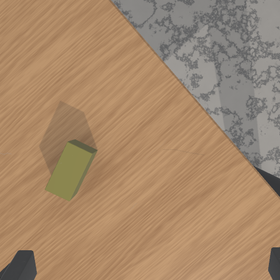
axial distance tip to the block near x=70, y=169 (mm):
144
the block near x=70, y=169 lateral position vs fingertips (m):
0.071 to the left
